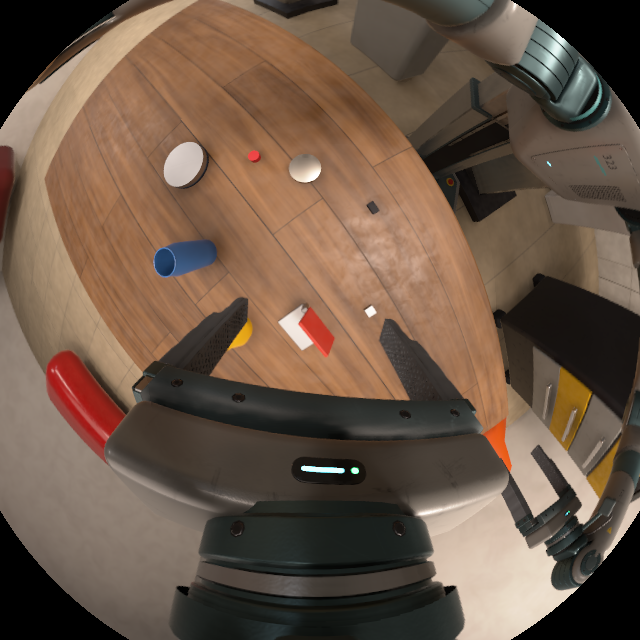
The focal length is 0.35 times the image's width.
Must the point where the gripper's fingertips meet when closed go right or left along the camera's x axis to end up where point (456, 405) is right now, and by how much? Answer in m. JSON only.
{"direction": "right", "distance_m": 0.062}

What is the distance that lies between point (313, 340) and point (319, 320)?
0.189 ft

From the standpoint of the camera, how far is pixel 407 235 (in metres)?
0.475

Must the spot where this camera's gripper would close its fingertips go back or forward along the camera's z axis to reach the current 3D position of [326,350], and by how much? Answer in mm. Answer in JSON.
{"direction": "forward", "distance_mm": 245}

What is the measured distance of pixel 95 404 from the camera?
4.427 feet

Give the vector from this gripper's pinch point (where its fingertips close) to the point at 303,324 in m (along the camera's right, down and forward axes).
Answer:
(-0.028, 0.009, 0.220)

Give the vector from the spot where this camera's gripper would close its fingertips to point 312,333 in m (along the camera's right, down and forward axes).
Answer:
(-0.011, 0.027, 0.231)

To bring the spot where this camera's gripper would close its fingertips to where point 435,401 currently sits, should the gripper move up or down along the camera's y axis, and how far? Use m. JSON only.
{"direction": "down", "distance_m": 0.034}

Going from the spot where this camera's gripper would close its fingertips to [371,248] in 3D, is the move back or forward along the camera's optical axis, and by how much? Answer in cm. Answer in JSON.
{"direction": "forward", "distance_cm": 28.0}

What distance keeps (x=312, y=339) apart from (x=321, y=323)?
56 millimetres

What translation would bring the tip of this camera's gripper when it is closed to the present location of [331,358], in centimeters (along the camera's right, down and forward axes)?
(3.4, 10.3, 38.4)

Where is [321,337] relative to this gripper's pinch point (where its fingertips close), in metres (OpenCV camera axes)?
(0.007, 0.036, 0.250)

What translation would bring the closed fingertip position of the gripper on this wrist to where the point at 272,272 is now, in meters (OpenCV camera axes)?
(-0.107, -0.111, 0.301)

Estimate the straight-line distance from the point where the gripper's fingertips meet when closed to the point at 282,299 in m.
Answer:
0.340

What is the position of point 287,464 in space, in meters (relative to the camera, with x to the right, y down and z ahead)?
(-0.008, 0.036, 0.048)

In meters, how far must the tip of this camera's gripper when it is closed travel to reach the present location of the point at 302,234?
0.332

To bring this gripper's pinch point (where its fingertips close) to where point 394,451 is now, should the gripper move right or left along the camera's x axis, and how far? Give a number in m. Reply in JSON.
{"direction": "right", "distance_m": 0.026}

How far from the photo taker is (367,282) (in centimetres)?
51.8

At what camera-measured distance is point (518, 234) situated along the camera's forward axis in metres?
1.205

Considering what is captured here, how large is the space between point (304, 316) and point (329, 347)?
8.5 centimetres
